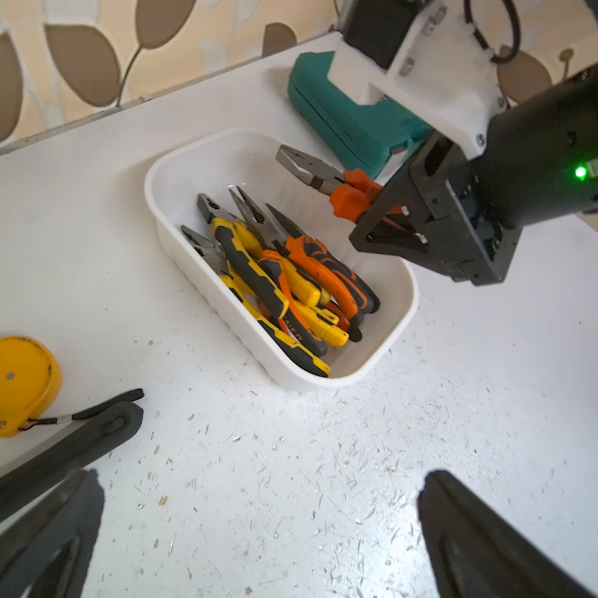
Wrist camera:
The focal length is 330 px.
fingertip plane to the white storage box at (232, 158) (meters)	0.324
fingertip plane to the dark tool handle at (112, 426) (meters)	0.116
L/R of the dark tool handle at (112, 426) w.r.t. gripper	left
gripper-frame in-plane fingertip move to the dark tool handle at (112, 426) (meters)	0.110 left, 0.103 down
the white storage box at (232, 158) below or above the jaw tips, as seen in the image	above
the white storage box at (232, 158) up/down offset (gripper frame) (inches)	1.9 up
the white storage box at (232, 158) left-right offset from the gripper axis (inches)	1.3 left
